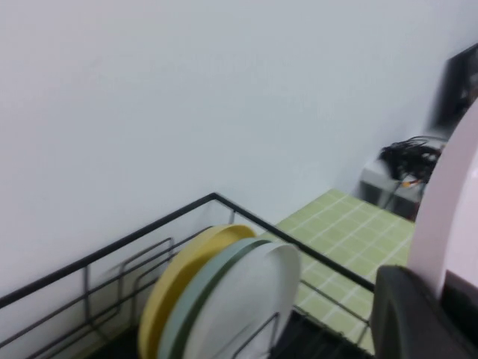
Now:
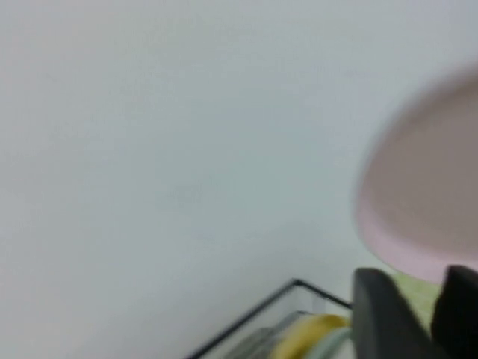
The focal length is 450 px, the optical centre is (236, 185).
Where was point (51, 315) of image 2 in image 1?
out of view
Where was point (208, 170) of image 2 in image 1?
[97, 40]
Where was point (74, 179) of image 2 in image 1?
out of view
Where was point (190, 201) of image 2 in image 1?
[71, 77]
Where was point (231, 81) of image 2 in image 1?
out of view
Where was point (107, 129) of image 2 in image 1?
out of view
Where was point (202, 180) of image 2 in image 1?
[89, 53]
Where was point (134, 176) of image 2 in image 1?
out of view
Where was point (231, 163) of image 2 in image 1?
[129, 38]
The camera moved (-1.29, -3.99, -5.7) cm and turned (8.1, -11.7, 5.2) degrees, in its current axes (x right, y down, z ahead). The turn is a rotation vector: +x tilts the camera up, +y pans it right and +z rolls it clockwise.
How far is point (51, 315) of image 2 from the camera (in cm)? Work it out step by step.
Same point in image 1: out of view, so can't triangulate
Depth by eye ≈ 37.9 cm
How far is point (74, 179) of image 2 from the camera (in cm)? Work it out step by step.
Same point in image 1: out of view, so can't triangulate
Depth by eye ≈ 36.9 cm
